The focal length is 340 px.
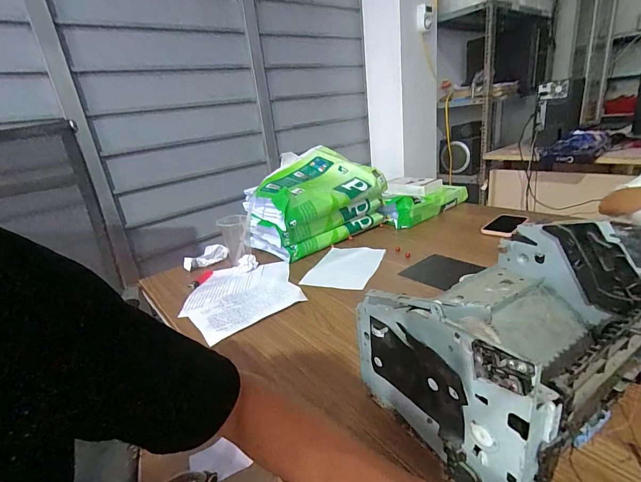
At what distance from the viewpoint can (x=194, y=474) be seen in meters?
1.027

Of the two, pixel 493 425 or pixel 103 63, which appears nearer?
pixel 493 425

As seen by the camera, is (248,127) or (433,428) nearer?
(433,428)

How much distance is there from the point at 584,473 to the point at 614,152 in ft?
5.701

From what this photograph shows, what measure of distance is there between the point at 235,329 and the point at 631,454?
532 millimetres

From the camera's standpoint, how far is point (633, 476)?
1.039 ft

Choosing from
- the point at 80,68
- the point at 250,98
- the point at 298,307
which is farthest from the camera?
the point at 250,98

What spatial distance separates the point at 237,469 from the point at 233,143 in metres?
1.209

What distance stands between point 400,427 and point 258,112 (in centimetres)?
133.6

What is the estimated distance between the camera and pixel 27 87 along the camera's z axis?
3.143ft

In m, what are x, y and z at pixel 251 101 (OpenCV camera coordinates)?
(-0.287, -0.582, 1.409)

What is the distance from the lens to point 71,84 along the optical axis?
3.324ft

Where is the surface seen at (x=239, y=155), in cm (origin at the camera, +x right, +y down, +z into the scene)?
(-34.7, -36.8, 145.7)

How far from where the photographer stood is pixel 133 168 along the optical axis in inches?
50.28

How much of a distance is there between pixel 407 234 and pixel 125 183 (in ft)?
3.440

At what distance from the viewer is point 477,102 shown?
1900mm

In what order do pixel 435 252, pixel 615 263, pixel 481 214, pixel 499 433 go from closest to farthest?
pixel 499 433 → pixel 615 263 → pixel 435 252 → pixel 481 214

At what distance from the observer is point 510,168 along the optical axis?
1815mm

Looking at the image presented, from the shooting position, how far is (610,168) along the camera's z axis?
1.535 meters

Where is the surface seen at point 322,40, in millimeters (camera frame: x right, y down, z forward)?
(8, -885, 1499)

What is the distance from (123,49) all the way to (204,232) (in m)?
0.737

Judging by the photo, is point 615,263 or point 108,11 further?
point 108,11

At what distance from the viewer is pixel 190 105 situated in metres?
1.346
